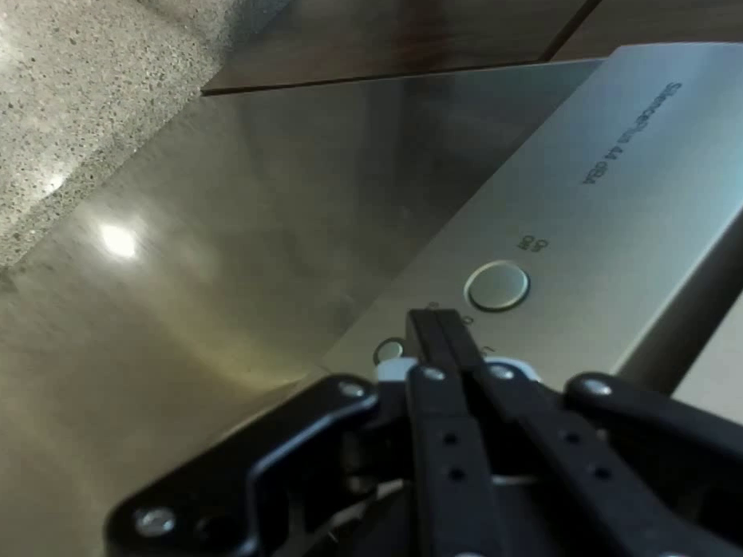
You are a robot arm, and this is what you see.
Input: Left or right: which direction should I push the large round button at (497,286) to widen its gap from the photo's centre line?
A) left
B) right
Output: B) right
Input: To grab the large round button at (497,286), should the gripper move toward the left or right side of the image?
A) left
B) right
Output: B) right
